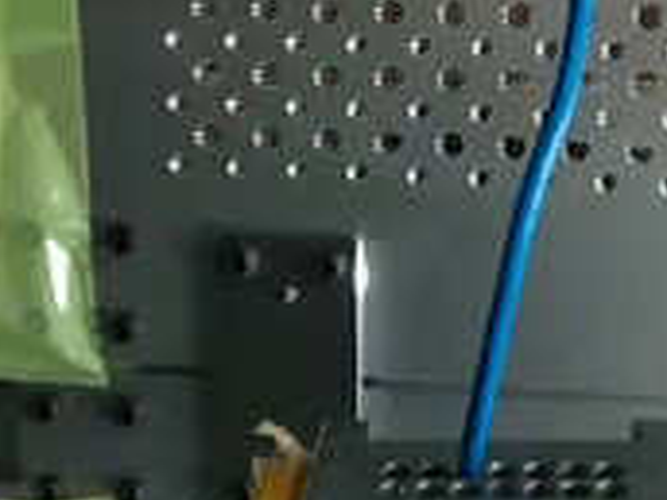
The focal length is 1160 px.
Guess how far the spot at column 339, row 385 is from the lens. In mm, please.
It's 387 mm away.

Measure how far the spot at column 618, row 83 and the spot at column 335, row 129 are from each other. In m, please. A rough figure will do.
Straight line: 0.09 m.

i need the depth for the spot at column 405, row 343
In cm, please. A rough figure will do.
Roughly 38 cm.

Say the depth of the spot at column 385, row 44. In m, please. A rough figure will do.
Its depth is about 0.37 m.

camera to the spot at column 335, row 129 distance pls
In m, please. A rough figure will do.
Depth: 0.38 m.

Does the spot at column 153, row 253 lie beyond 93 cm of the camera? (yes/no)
no

